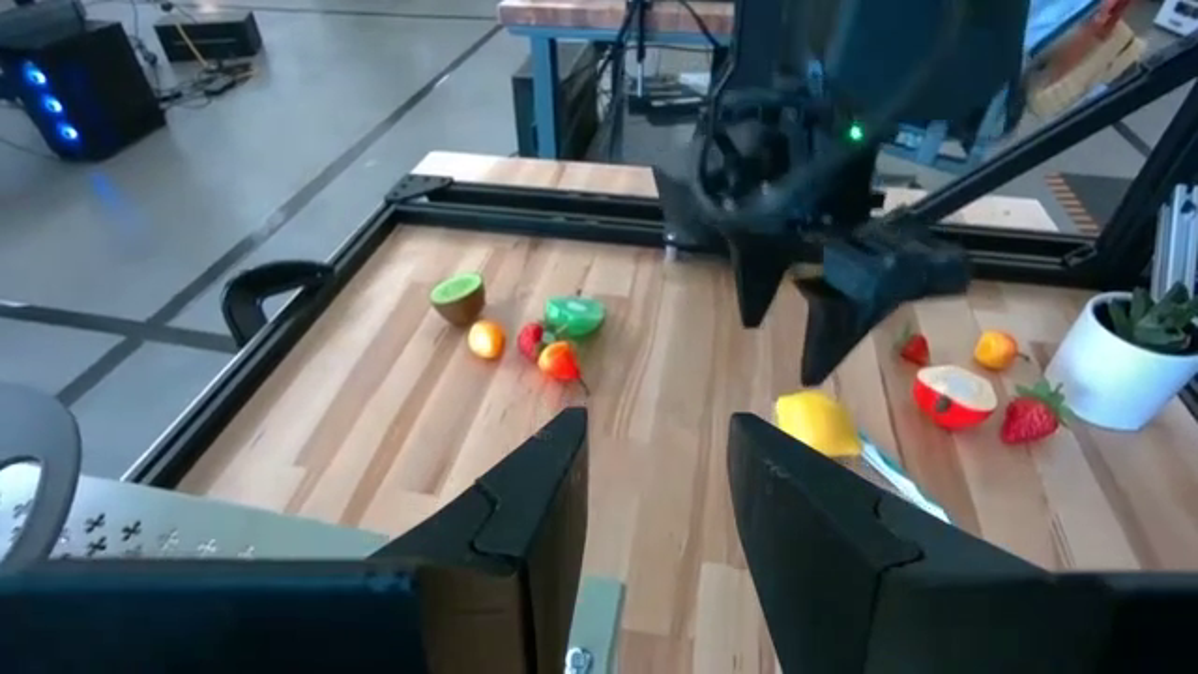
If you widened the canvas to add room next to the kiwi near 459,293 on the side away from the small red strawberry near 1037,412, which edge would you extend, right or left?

left

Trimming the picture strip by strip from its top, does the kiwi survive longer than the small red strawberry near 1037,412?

no

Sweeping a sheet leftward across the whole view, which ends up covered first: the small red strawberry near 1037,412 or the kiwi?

the small red strawberry

